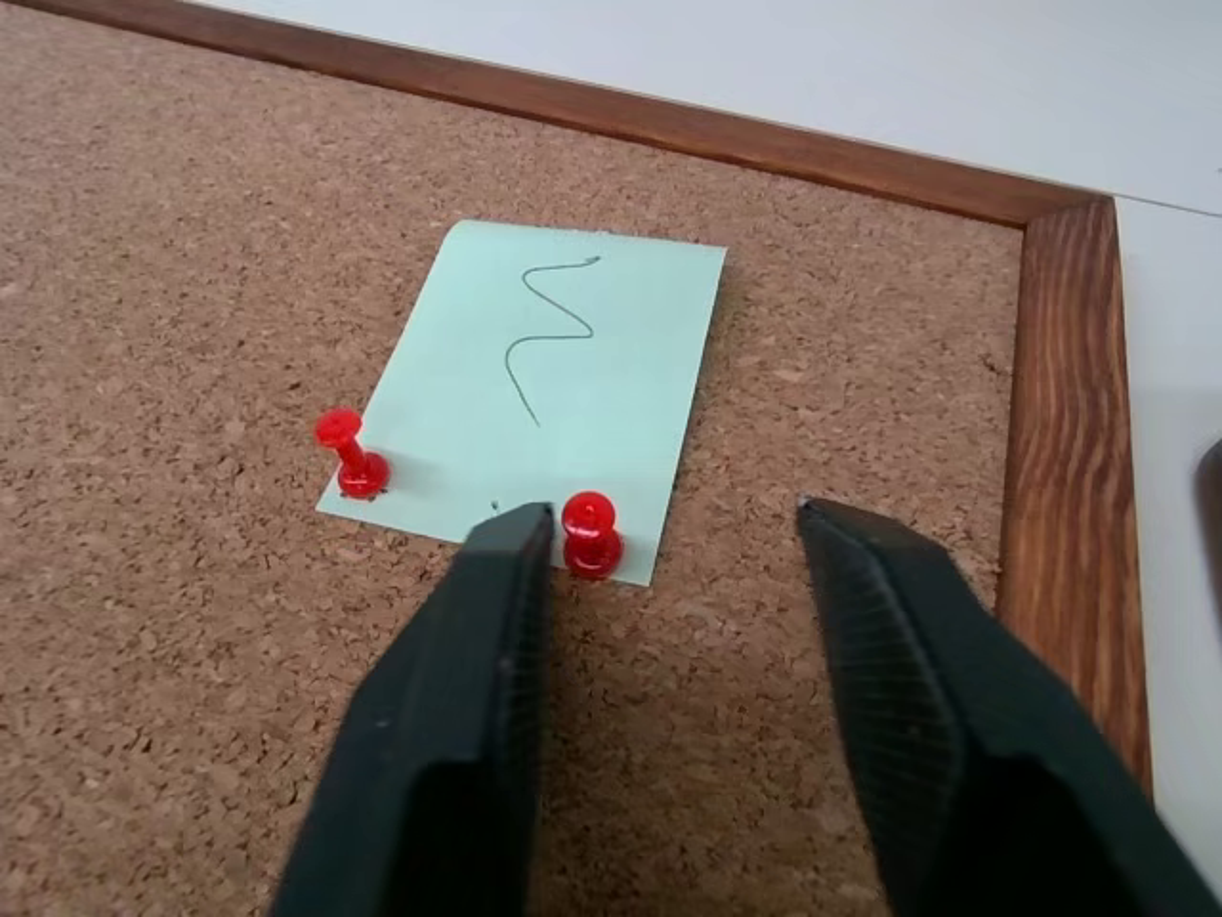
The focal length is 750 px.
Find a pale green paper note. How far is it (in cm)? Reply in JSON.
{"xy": [608, 396], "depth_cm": 12.1}
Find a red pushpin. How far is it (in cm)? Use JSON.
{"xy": [363, 472], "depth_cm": 11.0}
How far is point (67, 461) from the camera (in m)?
0.114
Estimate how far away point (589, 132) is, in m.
0.179
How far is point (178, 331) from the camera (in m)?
0.132
